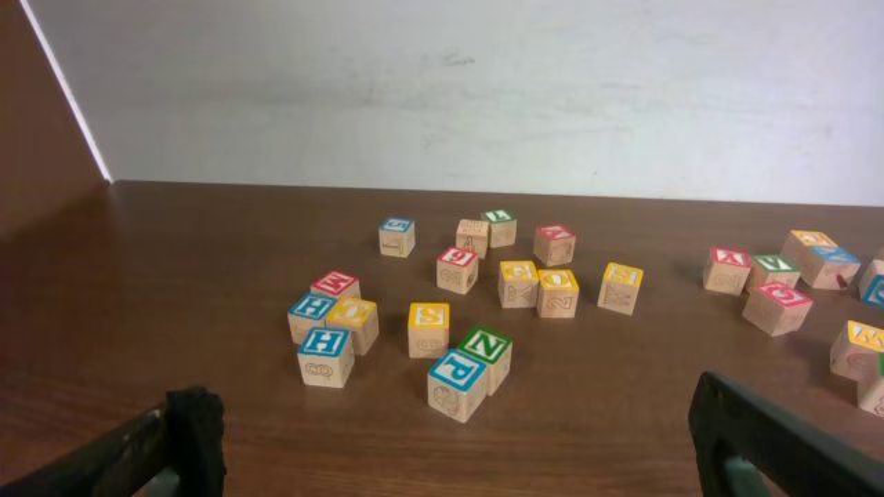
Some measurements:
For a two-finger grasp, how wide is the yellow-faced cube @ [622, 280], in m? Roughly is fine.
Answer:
Around 0.03 m across.
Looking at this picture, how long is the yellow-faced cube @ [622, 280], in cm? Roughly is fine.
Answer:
It's 4 cm long.
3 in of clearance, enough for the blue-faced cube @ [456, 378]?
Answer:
Yes
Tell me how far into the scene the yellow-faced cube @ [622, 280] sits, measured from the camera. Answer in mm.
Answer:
The camera is 385 mm from the yellow-faced cube @ [622, 280].
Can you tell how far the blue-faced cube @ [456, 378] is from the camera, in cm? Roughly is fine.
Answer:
29 cm.
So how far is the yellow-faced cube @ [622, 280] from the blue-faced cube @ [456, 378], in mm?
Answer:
About 185 mm.
